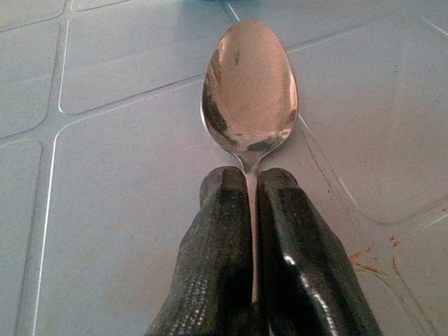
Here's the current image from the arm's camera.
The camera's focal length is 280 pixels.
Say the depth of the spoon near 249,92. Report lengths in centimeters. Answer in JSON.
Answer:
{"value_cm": 11.9}
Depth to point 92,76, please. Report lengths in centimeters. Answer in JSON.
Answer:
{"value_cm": 14.4}
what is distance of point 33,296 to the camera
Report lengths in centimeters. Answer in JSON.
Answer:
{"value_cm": 8.5}
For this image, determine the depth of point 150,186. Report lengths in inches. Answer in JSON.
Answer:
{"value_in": 4.1}
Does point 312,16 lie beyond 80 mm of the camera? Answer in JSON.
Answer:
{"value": true}
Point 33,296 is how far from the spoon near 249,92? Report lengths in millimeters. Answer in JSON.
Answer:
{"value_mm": 103}
